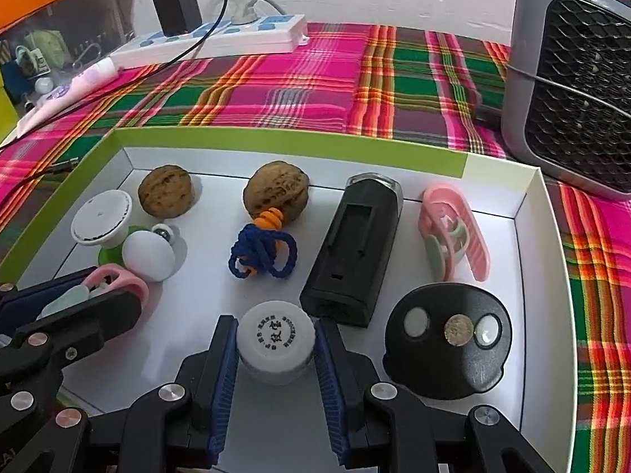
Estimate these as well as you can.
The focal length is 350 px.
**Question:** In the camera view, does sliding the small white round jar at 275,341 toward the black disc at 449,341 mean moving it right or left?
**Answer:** Right

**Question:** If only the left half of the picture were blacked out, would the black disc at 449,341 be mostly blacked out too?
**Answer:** No

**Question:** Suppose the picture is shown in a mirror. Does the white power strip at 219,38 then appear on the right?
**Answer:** Yes

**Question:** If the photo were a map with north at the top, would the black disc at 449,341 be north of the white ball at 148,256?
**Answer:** No

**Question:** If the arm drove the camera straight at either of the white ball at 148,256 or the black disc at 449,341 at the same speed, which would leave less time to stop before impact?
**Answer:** The black disc

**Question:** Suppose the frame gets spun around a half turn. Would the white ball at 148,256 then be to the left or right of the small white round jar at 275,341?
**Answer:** Right

